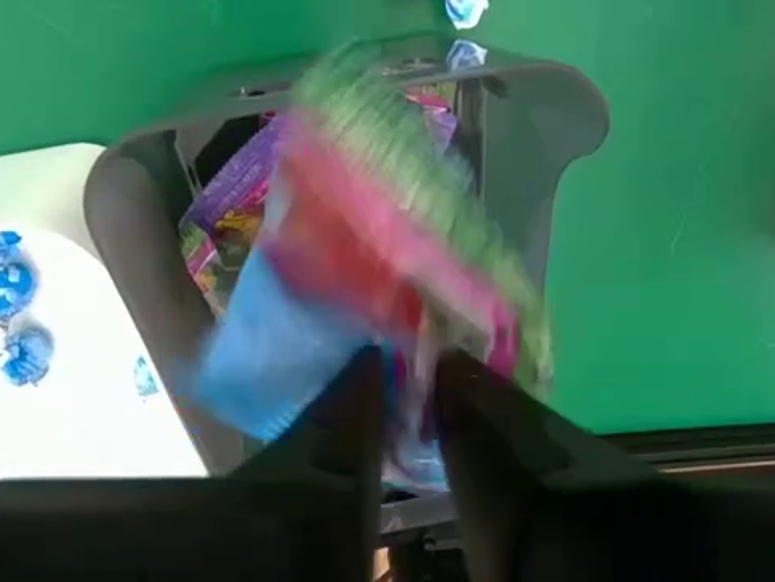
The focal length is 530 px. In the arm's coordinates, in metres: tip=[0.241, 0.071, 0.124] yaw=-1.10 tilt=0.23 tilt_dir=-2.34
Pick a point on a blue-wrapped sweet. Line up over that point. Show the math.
Blue-wrapped sweet: at (8, 283)
Spot straight below the gripper: (404, 381)
Gap right in the image ≈ -0.142 m
Gap up in the image ≈ -0.037 m, ignoring height (the point only appears above the landing spot because of the viewpoint)
Image right, in the arm's axes = (cos(yaw), sin(yaw)) = (cos(-1.10), sin(-1.10)) = (0.454, -0.891)
Image up, in the arm's axes = (-sin(yaw), cos(yaw)) = (0.891, 0.454)
Move = gap right × image right + gap up × image up = -0.142 × (0.454, -0.891) + (-0.037) × (0.891, 0.454) = (-0.097, 0.110) m
New position = tip + move = (0.241, 0.071) + (-0.097, 0.110) = (0.144, 0.181) m
Length of the move = √((-0.097)² + 0.110²) = 0.147 m
Already lined up (within 0.02 m)? 0.147 ≥ 0.02, so no
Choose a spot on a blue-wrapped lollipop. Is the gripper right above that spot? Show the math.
Blue-wrapped lollipop: at (29, 341)
Spot straight below the gripper: (404, 381)
Gap right in the image ≈ -0.150 m
Gap up in the image ≈ -0.075 m, ignoring height (the point only appears above the landing spot because of the viewpoint)
Image right, in the arm's axes = (cos(yaw), sin(yaw)) = (cos(-1.10), sin(-1.10)) = (0.454, -0.891)
Image up, in the arm's axes = (-sin(yaw), cos(yaw)) = (0.891, 0.454)
Move = gap right × image right + gap up × image up = -0.150 × (0.454, -0.891) + (-0.075) × (0.891, 0.454) = (-0.135, 0.100) m
New position = tip + move = (0.241, 0.071) + (-0.135, 0.100) = (0.106, 0.171) m
Length of the move = √((-0.135)² + 0.100²) = 0.168 m
Lined up (within 0.02 m)? 0.168 ≥ 0.02, so no
